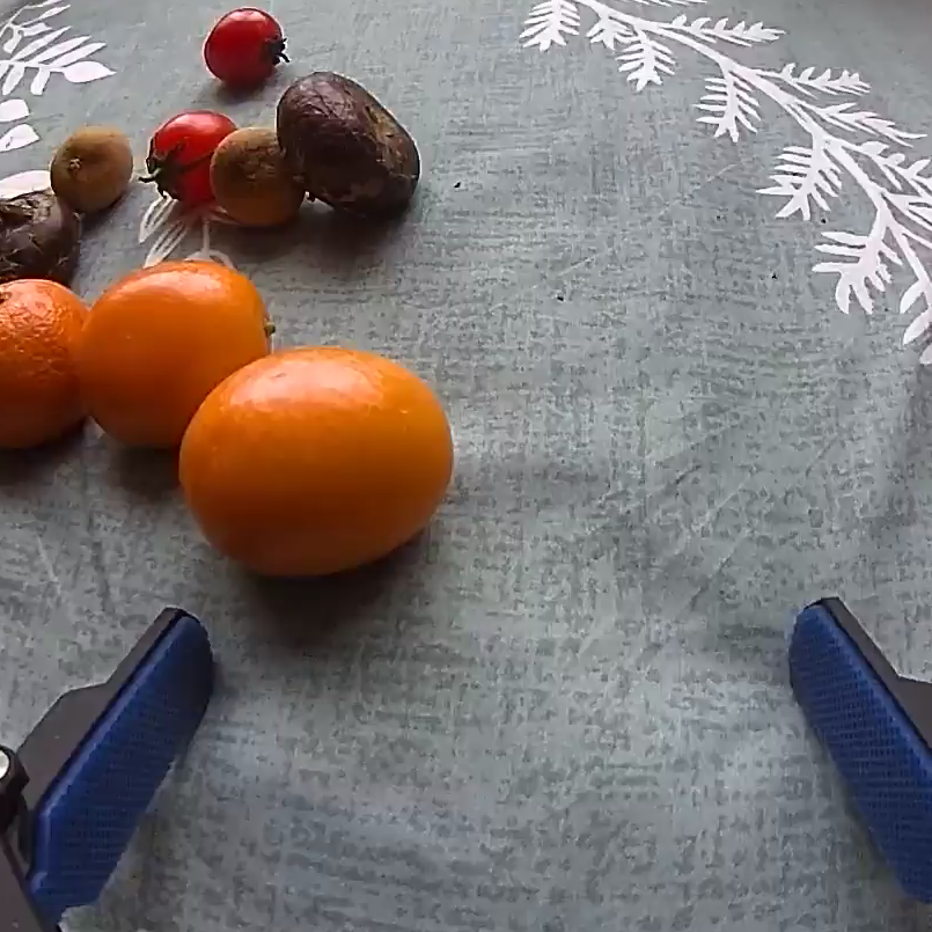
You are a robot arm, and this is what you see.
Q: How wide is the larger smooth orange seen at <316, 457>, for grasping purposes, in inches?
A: 1.7 inches, roughly.
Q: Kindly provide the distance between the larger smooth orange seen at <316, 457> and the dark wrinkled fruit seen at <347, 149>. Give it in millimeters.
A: Around 83 millimeters, point to point.
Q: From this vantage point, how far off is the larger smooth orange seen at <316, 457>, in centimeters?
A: I'd say 10.1 centimeters.
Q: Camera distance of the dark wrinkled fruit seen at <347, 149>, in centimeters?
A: Estimated at 15.2 centimeters.
